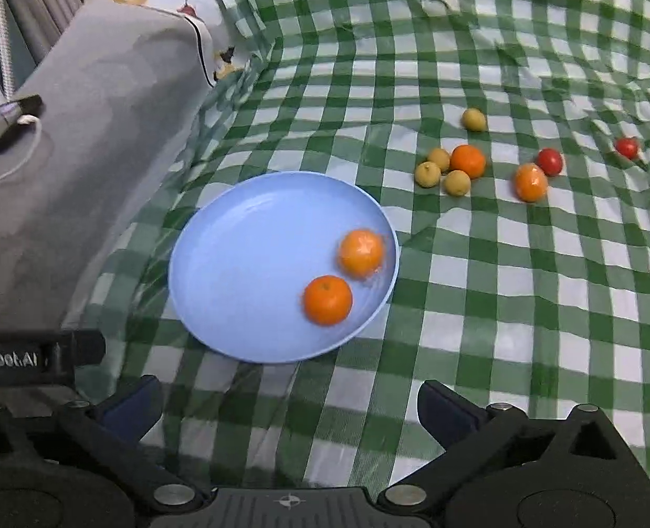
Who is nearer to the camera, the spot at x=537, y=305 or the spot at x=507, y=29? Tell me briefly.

the spot at x=537, y=305

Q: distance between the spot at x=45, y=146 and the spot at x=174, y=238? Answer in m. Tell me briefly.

Roughly 0.17 m in a straight line.

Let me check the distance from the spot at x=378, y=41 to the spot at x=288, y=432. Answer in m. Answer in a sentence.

I get 0.55 m.

